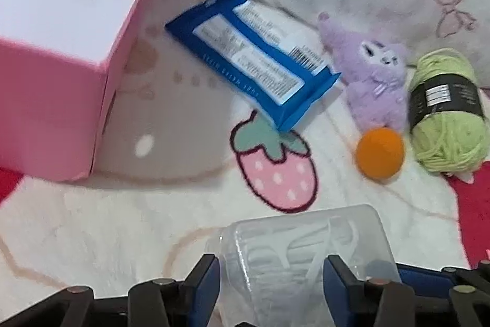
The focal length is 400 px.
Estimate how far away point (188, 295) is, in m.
0.110
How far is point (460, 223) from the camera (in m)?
0.342
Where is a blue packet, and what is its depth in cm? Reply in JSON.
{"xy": [266, 53], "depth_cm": 29.4}
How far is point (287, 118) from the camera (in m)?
0.286
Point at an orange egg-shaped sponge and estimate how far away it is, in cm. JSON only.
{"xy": [380, 150], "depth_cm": 30.1}
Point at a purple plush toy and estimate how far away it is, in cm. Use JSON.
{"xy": [371, 67], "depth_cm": 32.9}
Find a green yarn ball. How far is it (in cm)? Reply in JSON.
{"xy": [450, 141], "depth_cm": 31.8}
